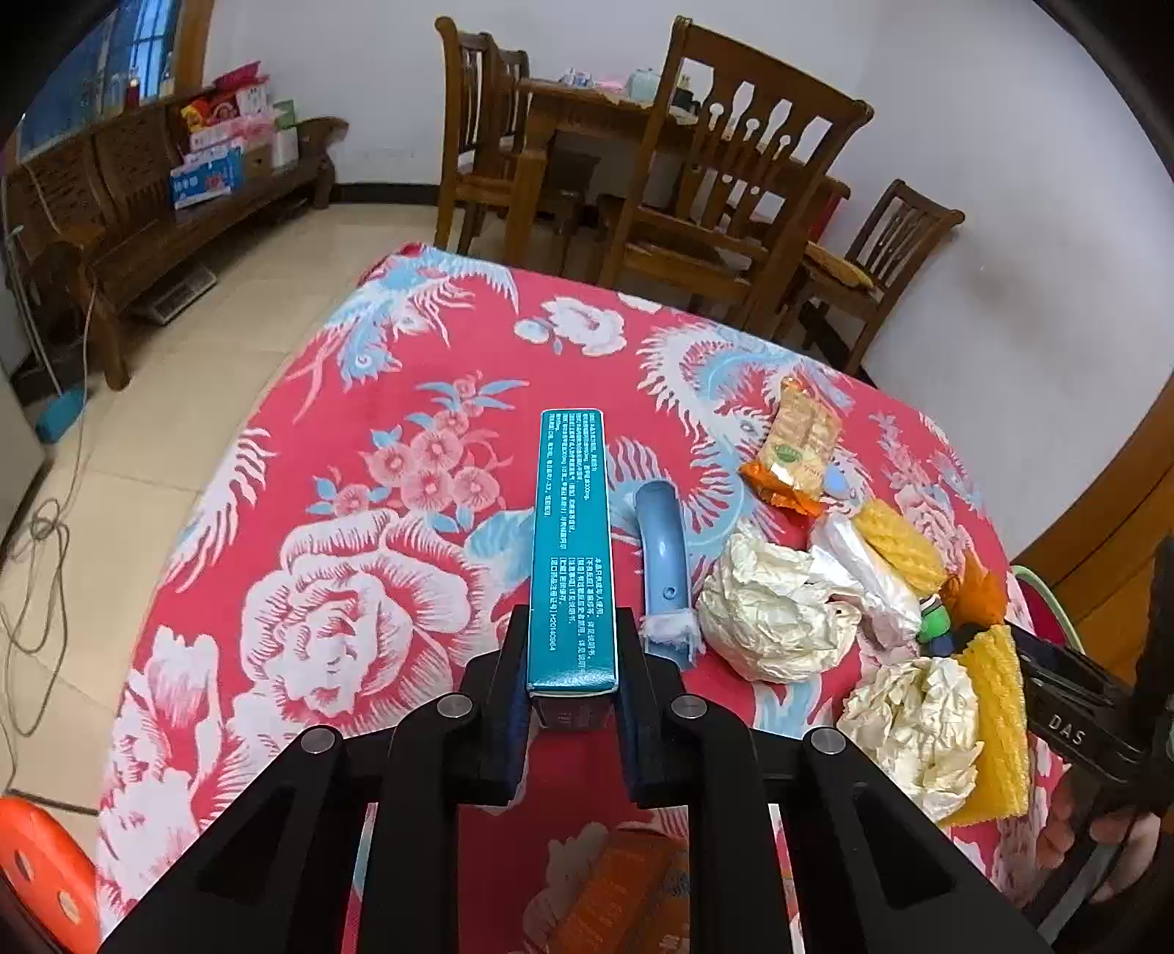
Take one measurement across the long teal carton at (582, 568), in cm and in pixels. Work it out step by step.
Real span ≈ 1.9 cm
Opposite edges: (532, 568), (612, 568)
Span in the image = 612 - 532 = 80 px
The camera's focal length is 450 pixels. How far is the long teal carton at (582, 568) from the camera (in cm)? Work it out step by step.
Distance = focal length * real span / span in the image = 450 * 1.9 / 80 = 10.7 cm
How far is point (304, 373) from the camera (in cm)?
20.5
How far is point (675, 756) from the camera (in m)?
0.068
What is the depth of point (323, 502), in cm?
16.4
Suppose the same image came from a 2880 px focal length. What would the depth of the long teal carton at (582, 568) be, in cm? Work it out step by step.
Distance = focal length * real span / span in the image = 2880 * 1.9 / 80 = 68.4 cm
